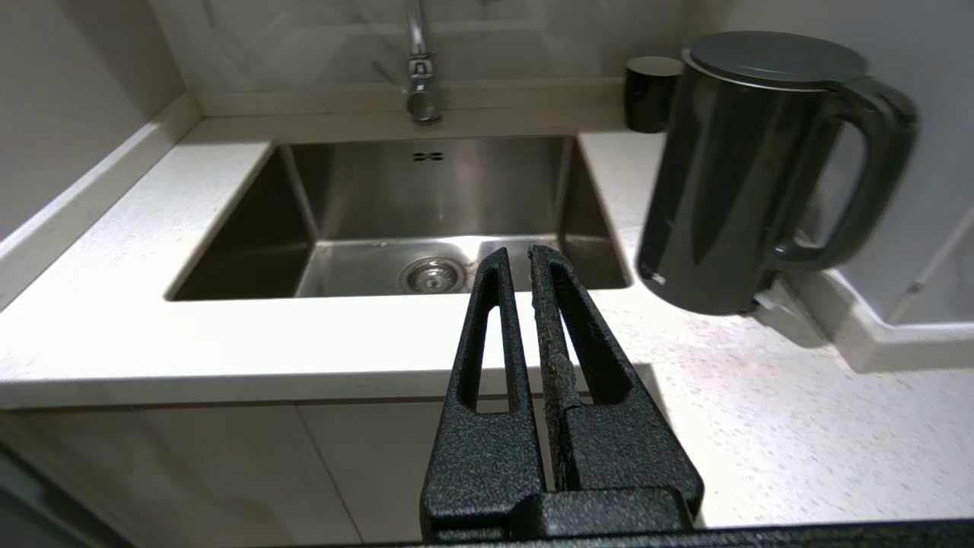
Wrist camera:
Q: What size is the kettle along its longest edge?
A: 23.9 centimeters
